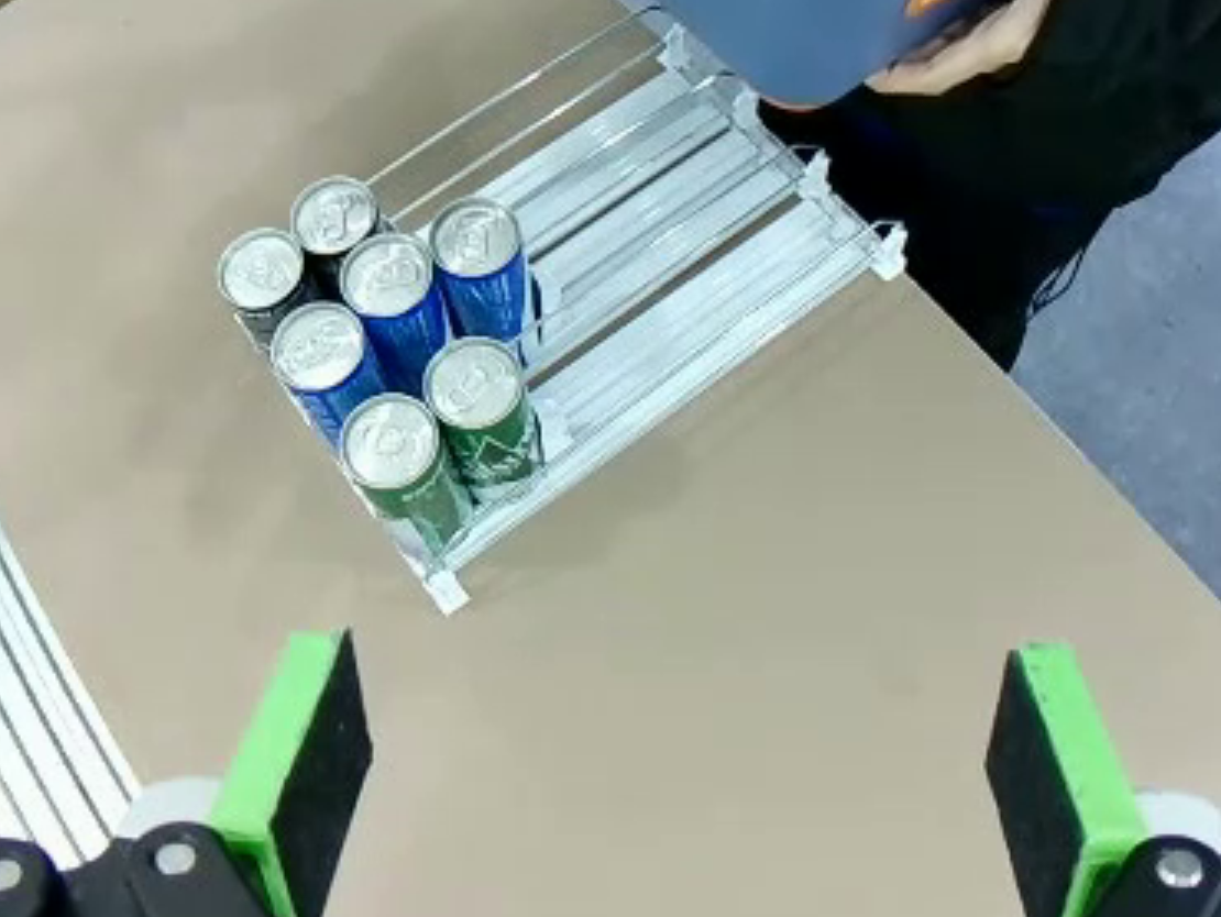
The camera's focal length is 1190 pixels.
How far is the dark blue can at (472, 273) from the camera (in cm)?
65.5
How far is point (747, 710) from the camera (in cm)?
66.7
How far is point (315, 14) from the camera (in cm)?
90.2
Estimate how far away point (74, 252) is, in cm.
80.9
